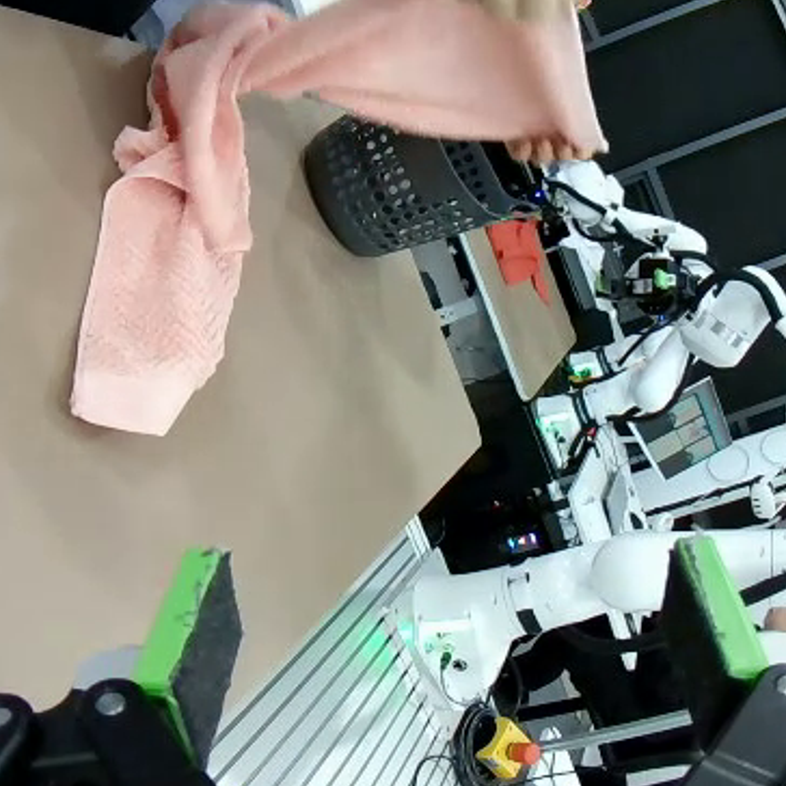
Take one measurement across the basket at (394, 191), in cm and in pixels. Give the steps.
True size: about 23.0 cm
Edges: (314, 199), (486, 153)
Apparent size = sqrt((486 - 314)^2 + (199 - 153)^2) = 178 px
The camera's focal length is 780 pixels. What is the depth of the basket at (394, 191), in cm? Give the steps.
Distance from the camera = focal length * true size / apparent size = 780 * 23.0 / 178 = 100.8 cm
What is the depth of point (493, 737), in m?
1.13
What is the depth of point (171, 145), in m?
0.67
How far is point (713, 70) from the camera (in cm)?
450.8
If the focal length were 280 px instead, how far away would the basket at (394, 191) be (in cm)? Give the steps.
Distance from the camera = focal length * true size / apparent size = 280 * 23.0 / 178 = 36.2 cm
